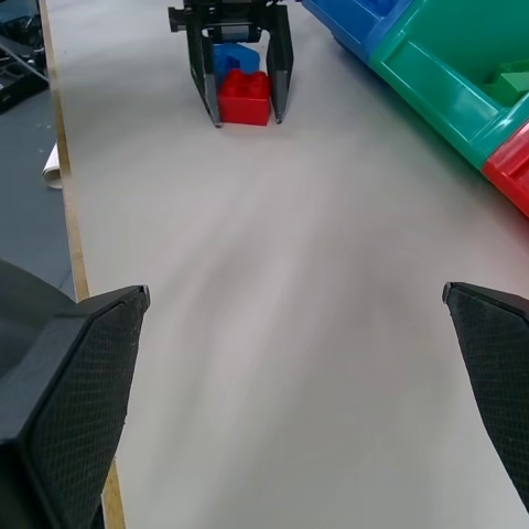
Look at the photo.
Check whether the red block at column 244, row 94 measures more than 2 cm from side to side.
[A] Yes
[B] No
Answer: [A]
